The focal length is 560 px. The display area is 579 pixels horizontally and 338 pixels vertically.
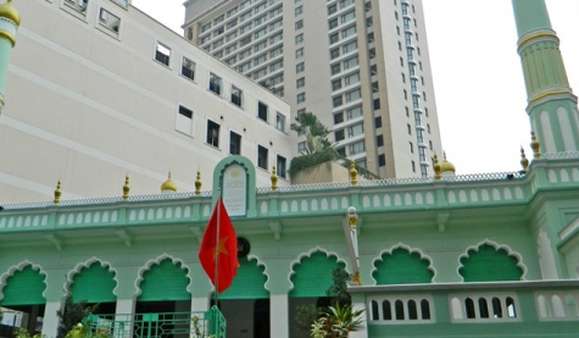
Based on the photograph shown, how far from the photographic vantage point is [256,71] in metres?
67.5

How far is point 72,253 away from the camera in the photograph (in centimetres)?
1604

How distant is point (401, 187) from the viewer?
1475cm

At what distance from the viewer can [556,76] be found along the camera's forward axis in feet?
51.5

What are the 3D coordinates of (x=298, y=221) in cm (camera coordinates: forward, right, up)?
(1506, 23, -142)

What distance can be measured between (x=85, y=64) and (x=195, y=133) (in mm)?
6782

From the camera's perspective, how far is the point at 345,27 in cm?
5989

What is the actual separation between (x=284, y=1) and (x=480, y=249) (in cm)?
5655

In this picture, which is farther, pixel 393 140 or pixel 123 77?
pixel 393 140

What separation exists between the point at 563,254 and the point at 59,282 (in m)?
13.1

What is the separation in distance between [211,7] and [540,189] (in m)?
69.1

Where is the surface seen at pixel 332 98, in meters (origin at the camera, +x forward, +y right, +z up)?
(58.60, 4.45, 7.40)

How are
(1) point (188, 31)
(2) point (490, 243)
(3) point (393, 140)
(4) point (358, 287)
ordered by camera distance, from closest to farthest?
(4) point (358, 287) → (2) point (490, 243) → (3) point (393, 140) → (1) point (188, 31)

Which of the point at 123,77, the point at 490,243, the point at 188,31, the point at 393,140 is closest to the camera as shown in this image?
the point at 490,243

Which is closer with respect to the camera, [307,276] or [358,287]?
[358,287]

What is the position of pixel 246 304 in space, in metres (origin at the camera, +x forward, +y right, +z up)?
(19.74, -1.52, -4.82)

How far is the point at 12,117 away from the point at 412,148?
4218cm

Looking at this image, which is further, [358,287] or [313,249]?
[313,249]

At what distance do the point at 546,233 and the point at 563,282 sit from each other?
5.85 metres

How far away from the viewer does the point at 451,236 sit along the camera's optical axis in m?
14.7

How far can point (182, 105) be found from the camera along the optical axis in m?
29.9

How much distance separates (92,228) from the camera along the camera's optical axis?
1561 cm

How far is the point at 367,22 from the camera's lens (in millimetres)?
58923
